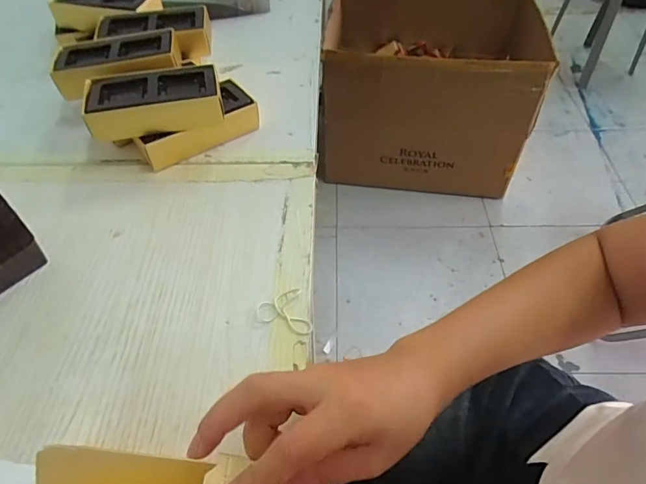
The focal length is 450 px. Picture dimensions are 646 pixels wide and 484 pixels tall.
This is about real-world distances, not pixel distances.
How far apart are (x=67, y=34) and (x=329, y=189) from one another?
941mm

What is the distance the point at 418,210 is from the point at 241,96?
0.993m

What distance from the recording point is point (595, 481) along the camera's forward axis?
0.906 feet

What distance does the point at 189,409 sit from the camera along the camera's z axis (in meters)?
0.284

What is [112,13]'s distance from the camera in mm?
503

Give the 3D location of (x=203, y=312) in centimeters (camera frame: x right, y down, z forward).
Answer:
(-8.6, 5.1, 32.7)

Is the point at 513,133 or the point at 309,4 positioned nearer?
the point at 309,4

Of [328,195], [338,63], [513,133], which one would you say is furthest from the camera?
[328,195]

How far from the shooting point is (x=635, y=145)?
4.965ft

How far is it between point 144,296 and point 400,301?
2.954 ft

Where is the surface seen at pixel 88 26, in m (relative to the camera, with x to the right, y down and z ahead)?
(-0.275, -0.254, 0.530)

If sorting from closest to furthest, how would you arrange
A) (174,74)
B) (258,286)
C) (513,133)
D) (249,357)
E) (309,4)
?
(249,357)
(258,286)
(174,74)
(309,4)
(513,133)

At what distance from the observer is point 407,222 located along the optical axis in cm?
134.1

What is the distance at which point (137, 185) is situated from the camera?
0.414 m

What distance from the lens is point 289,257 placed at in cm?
35.8

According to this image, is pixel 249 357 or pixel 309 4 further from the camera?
pixel 309 4

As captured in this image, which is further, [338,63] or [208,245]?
[338,63]

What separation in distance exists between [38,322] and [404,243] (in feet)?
3.504

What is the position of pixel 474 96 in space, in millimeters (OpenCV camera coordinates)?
(373, -357, 1108)

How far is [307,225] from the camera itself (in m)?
0.379

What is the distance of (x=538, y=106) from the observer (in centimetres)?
114.3

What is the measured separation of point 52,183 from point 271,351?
0.904 feet

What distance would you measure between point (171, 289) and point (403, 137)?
1.009 metres
